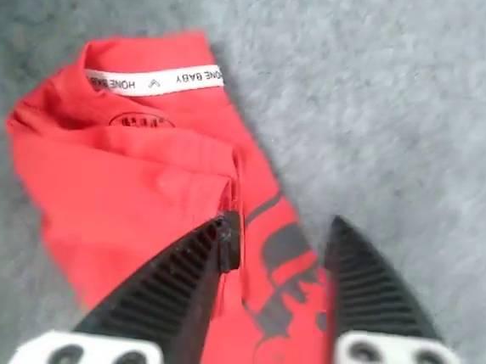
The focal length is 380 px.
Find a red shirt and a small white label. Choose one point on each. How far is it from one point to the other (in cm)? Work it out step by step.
Red shirt: pixel (134, 148), depth ≈ 19.6 cm
Small white label: pixel (157, 83), depth ≈ 19.6 cm
Difference across the image ≈ 3.5 cm
Depth difference = 19.6 - 19.6 = 0.0 cm
Straight-line distance = √(difference across the image² + depth difference²) = √(3.5² + 0.0²) = 3.5 cm
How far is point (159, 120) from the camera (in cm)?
19.7
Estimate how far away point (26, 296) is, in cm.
20.8
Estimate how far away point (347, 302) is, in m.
0.089
